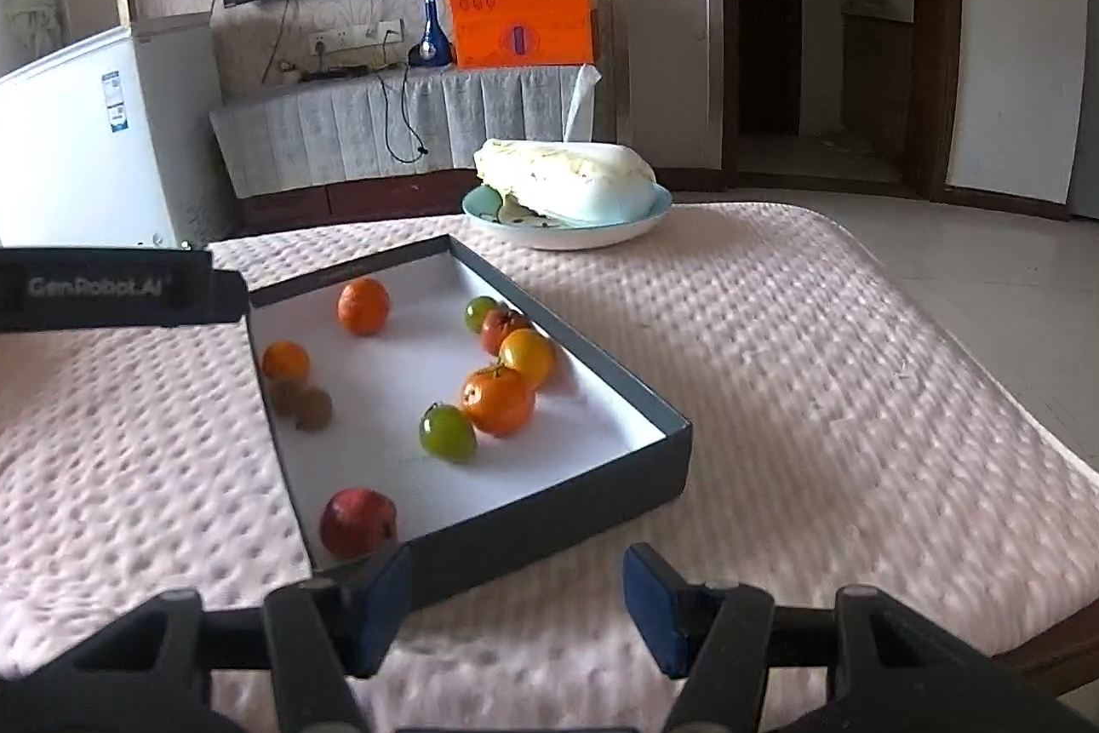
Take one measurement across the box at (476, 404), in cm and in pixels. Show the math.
True span ≈ 19.4 cm
Edge pixels: (281, 466), (616, 361)
Apparent span = √((616 − 281)² + (466 − 361)²) = 351 px
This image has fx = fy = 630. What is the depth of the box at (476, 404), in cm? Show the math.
Depth = focal length × true span / apparent span = 630 × 19.4 / 351 = 34.8 cm
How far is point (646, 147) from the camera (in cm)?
213.0
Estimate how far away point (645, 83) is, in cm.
198.4
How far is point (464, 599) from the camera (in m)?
0.254
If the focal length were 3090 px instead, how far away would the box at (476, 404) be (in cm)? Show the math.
Depth = focal length × true span / apparent span = 3090 × 19.4 / 351 = 170.8 cm
